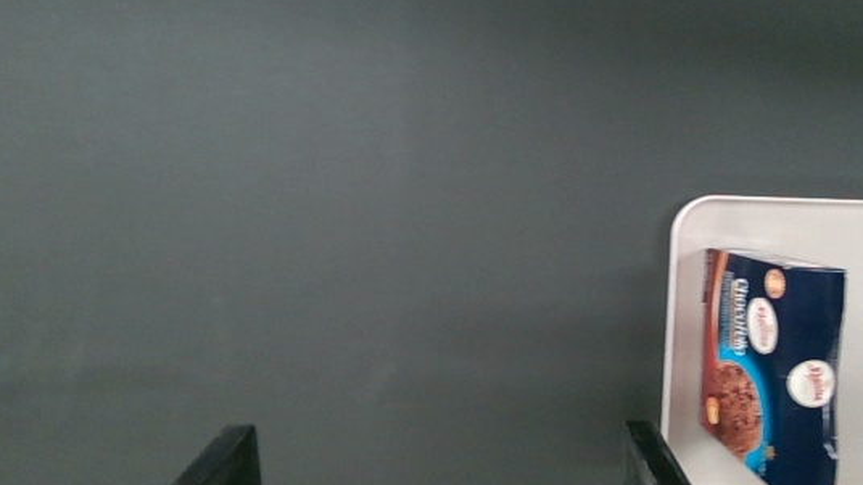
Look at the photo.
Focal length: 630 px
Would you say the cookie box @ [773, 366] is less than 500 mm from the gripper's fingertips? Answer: Yes.
